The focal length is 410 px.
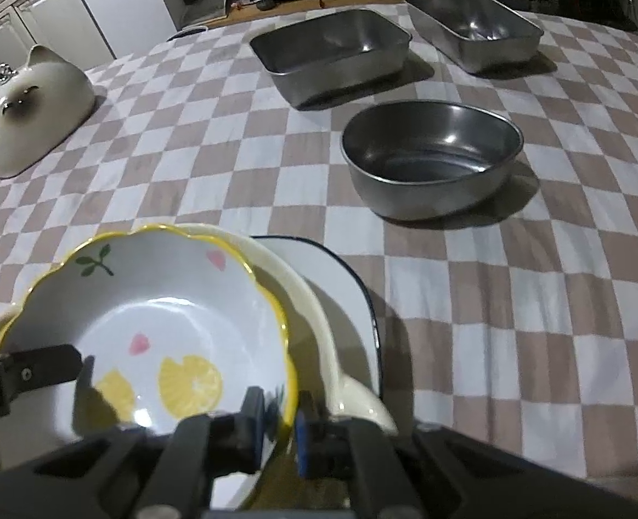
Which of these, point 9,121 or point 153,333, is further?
point 9,121

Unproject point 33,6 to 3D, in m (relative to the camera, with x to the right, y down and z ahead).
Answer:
(-1.558, -1.536, 1.572)

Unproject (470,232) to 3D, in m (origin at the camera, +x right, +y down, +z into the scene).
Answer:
(0.099, -0.019, 0.254)

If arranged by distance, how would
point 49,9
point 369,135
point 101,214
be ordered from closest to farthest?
point 369,135 → point 101,214 → point 49,9

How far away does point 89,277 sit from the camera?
0.593 feet

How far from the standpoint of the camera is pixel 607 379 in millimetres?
186

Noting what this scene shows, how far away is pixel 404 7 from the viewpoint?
446 millimetres

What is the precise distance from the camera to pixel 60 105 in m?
0.393

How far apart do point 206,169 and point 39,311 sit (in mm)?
197

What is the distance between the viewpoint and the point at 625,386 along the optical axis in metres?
0.180

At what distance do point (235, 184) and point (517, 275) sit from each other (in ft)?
0.712

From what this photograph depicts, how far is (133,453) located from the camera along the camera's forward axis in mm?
67

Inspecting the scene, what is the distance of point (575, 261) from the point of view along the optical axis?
0.230 meters

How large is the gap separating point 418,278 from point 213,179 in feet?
0.605

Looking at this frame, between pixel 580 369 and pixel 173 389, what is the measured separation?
21.8cm

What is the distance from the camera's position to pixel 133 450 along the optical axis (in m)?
0.069

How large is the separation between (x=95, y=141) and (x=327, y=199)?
0.299 m

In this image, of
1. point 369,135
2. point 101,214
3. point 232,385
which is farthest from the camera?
point 101,214

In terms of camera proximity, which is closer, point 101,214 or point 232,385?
point 232,385

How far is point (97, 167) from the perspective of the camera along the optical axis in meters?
0.372

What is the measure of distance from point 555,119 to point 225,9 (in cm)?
205.5

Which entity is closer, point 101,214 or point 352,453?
point 352,453

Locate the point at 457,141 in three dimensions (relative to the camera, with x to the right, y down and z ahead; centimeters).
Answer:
(10.1, -8.7, 27.7)
